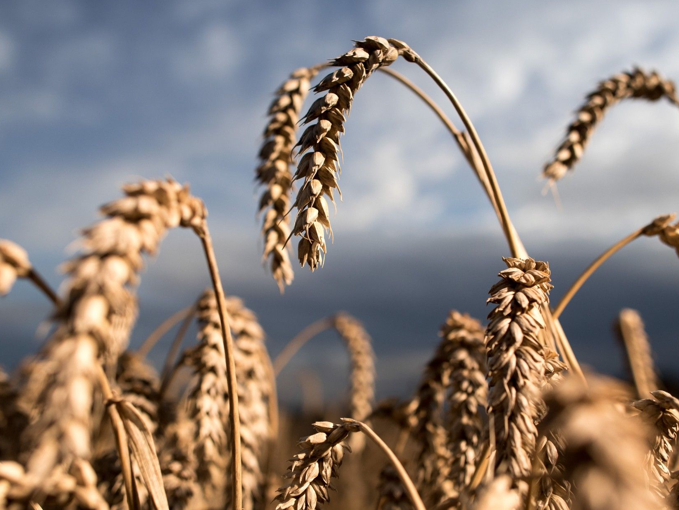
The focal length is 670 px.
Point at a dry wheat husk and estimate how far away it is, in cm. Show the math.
Pixel: (98, 316)
Edges: (31, 470), (155, 182)
Size in the image = √((155 - 31)² + (470 - 182)²) = 314 px
True size ≈ 8.5 cm
Distance = focal length × true size / size in the image = 670 × 8.5 / 314 = 18.1 cm
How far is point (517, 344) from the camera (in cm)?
23.1
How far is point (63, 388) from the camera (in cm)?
17.2
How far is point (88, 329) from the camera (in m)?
0.176
